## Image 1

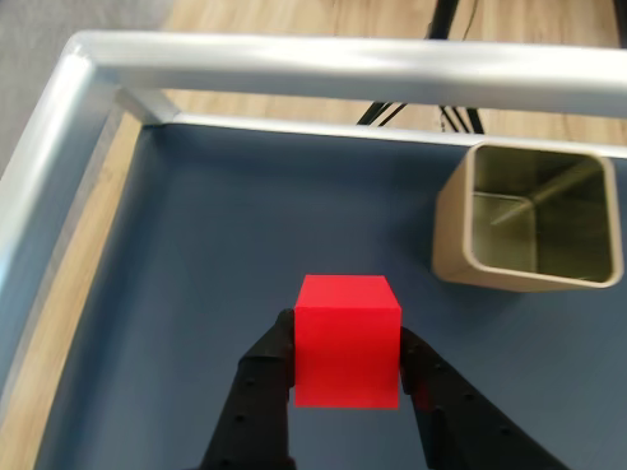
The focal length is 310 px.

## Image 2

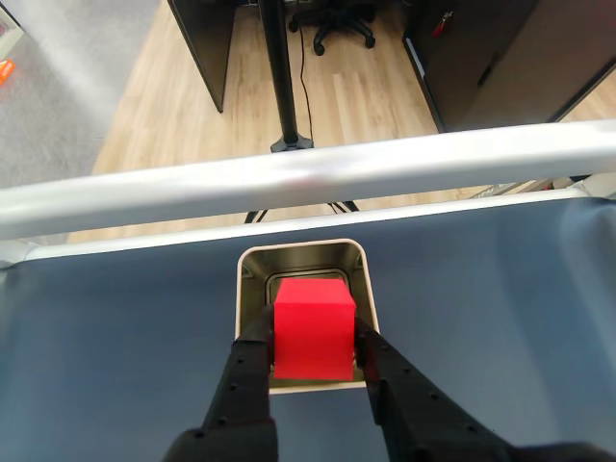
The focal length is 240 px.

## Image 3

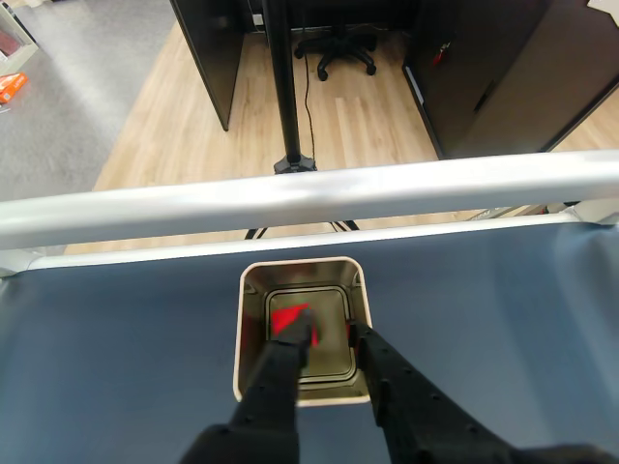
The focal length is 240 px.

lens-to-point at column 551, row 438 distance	181 mm.
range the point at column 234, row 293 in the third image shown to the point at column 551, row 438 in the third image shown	287 mm.
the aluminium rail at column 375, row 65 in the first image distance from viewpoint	213 mm.
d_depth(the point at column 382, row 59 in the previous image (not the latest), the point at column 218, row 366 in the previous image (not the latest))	1314 mm.
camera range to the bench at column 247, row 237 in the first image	299 mm.
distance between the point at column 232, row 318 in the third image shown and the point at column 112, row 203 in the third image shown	134 mm.
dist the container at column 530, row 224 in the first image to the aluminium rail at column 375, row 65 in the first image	190 mm.
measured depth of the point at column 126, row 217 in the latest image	174 mm.
